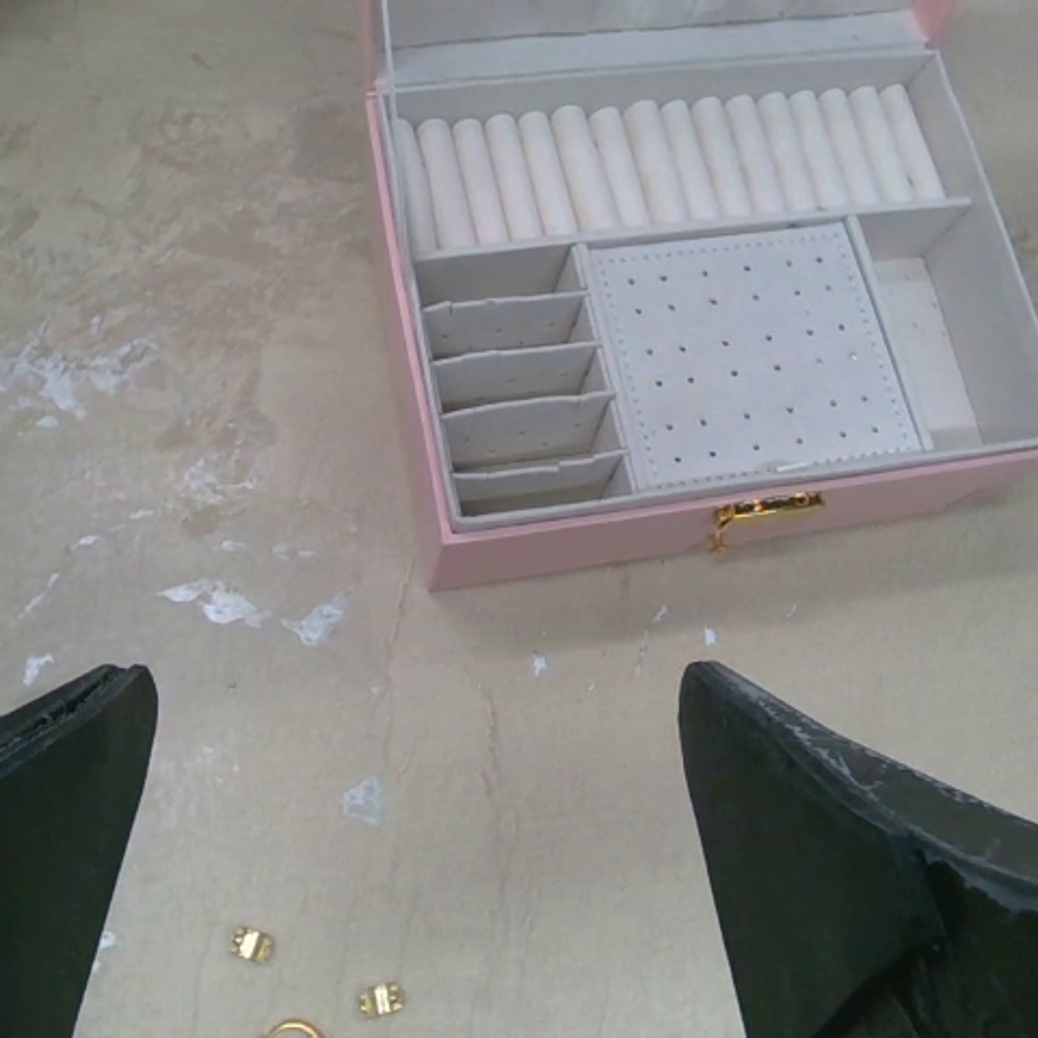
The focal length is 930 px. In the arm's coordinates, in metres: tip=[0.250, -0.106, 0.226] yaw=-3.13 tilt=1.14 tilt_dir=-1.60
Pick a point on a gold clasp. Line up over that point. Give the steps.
Gold clasp: at (801, 502)
Spot straight below the gripper: (387, 765)
Gap right in the image ≈ 0.138 m
Gap up in the image ≈ 0.084 m
Image right, in the arm's axes = (cos(yaw), sin(yaw)) = (cos(-3.13), sin(-3.13)) = (-1.000, -0.012)
Image up, in the arm's axes = (-sin(yaw), cos(yaw)) = (0.012, -1.000)
Move = gap right × image right + gap up × image up = 0.138 × (-1.000, -0.012) + 0.084 × (0.012, -1.000) = (-0.137, -0.086) m
Target = tip + move = (0.250, -0.106) + (-0.137, -0.086) = (0.113, -0.192) m
Distance to move = √((-0.137)² + (-0.086)²) = 0.162 m
Lined up before moving (within 0.02 m)? 0.162 ≥ 0.02, so no
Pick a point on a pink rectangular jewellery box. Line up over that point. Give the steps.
Pink rectangular jewellery box: at (725, 357)
Spot straight below the gripper: (387, 765)
Gap right in the image ≈ 0.115 m
Gap up in the image ≈ 0.136 m
Image right, in the arm's axes = (cos(yaw), sin(yaw)) = (cos(-3.13), sin(-3.13)) = (-1.000, -0.012)
Image up, in the arm's axes = (-sin(yaw), cos(yaw)) = (0.012, -1.000)
Move = gap right × image right + gap up × image up = 0.115 × (-1.000, -0.012) + 0.136 × (0.012, -1.000) = (-0.113, -0.137) m
Target = tip + move = (0.250, -0.106) + (-0.113, -0.137) = (0.137, -0.243) m
Distance to move = √((-0.113)² + (-0.137)²) = 0.178 m
Lined up before moving (within 0.02 m)? 0.178 ≥ 0.02, so no
